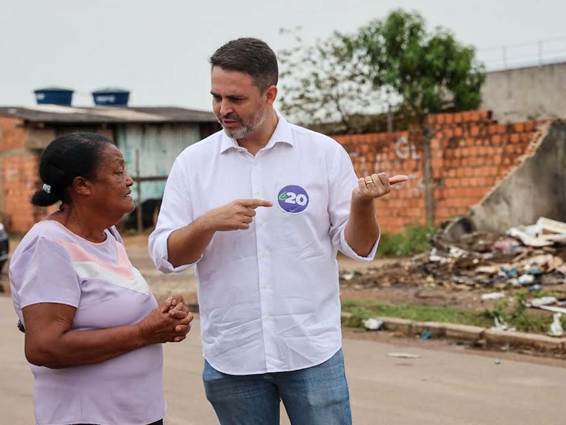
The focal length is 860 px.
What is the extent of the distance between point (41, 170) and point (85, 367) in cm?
68

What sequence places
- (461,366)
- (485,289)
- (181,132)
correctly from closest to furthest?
1. (461,366)
2. (485,289)
3. (181,132)

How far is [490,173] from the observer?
594 inches

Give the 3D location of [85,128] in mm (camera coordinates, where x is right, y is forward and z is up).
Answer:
(-6049, 26641, 2577)

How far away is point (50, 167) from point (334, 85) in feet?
65.6

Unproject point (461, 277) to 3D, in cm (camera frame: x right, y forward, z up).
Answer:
(252, 1217, -92)

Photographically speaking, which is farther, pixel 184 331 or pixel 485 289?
pixel 485 289

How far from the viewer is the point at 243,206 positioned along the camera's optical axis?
2.85 m

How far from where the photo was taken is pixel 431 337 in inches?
357

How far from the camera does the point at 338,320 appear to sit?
124 inches

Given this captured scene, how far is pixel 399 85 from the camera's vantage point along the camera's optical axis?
2303 centimetres

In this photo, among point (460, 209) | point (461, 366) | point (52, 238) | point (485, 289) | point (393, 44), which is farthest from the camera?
point (393, 44)

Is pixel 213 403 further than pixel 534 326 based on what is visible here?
No

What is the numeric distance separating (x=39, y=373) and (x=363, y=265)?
12.3 meters

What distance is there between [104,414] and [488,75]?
29.0m

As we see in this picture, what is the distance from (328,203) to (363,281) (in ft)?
32.4

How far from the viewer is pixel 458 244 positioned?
13710mm

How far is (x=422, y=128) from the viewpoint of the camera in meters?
16.2

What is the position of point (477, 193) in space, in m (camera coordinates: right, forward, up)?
(3.46, 15.33, 0.34)

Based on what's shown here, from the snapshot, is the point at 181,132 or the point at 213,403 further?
the point at 181,132

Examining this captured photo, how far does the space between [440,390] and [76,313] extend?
176 inches

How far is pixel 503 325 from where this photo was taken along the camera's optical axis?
8.83 metres

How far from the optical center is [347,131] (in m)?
22.7
